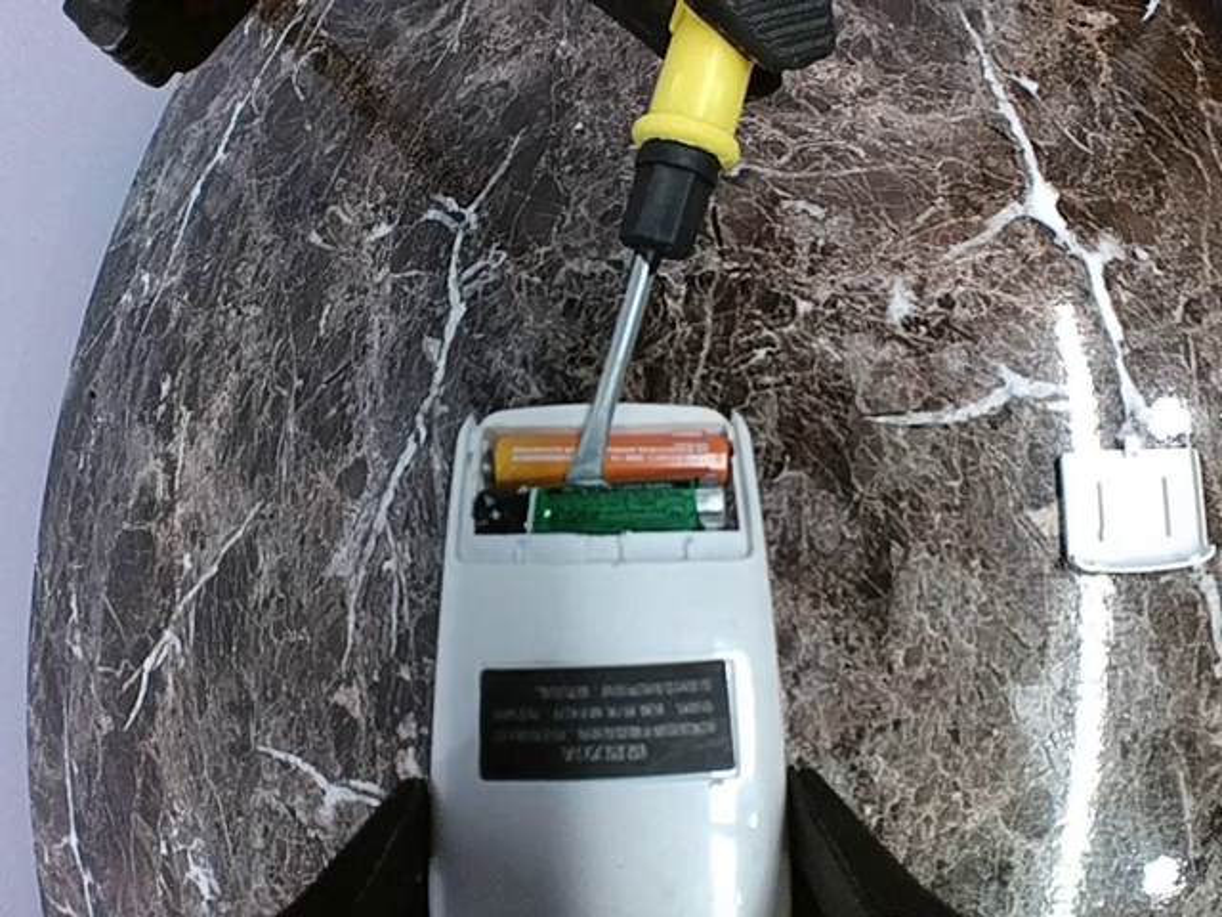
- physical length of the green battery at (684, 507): 0.032 meters.
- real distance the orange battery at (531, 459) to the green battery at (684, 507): 0.028 meters.
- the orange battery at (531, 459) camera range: 0.115 meters.
